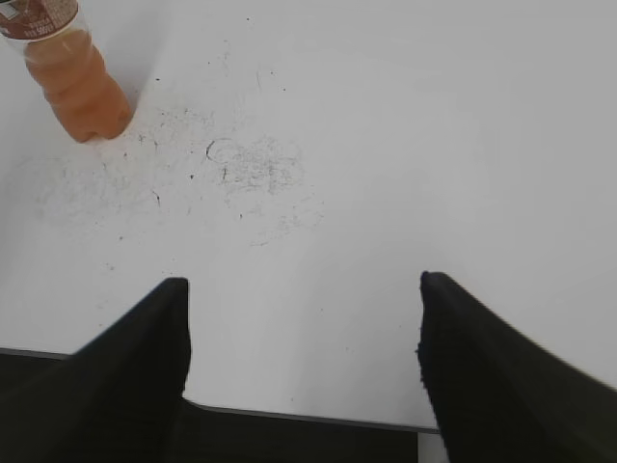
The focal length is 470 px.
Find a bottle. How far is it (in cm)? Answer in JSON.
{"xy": [72, 76], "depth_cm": 37.2}
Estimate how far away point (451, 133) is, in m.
0.432
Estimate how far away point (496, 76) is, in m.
0.470
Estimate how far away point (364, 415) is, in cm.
30.4
